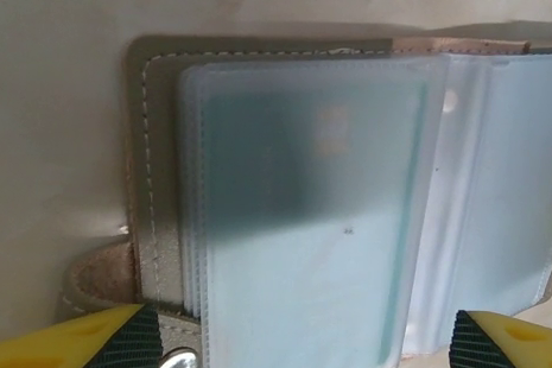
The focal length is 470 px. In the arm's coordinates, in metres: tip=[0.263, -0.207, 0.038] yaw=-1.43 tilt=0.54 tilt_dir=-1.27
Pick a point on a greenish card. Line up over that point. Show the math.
Greenish card: at (300, 216)
Spot straight below the gripper: (269, 286)
Error right in the picture ≈ 0.008 m
Error up in the picture ≈ 0.016 m
Picture right, in the arm's axes = (cos(yaw), sin(yaw)) = (cos(-1.43), sin(-1.43)) = (0.140, -0.990)
Picture up, in the arm's axes = (-sin(yaw), cos(yaw)) = (0.990, 0.140)
Move = error right × picture right + error up × picture up = 0.008 × (0.140, -0.990) + 0.016 × (0.990, 0.140) = (0.017, -0.006) m
Goal = tip + move = (0.263, -0.207) + (0.017, -0.006) = (0.280, -0.213) m
Distance to move = √(0.017² + (-0.006)²) = 0.018 m
Lined up already (within 0.02 m)? 0.018 < 0.02, so yes
